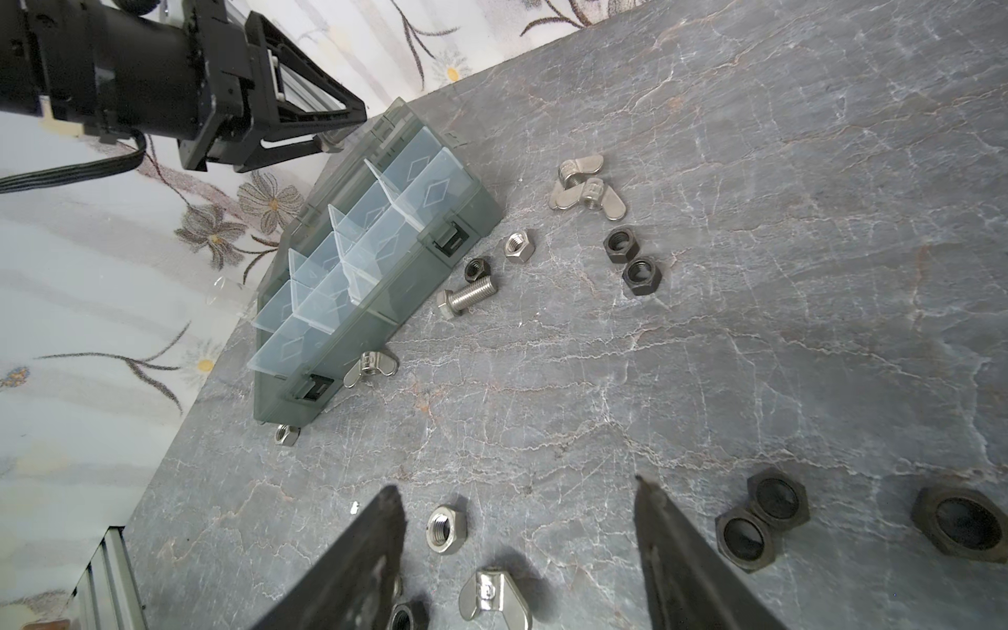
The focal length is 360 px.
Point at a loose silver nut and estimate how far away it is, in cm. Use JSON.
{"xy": [447, 529], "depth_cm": 23.5}
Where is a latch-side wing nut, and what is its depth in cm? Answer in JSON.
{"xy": [370, 368], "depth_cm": 33.2}
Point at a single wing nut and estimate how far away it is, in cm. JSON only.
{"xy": [494, 602], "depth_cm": 18.9}
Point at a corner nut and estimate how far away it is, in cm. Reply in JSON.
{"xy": [286, 434], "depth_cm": 36.2}
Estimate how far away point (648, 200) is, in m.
0.258
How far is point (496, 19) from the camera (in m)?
0.464
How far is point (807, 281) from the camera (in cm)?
18.6
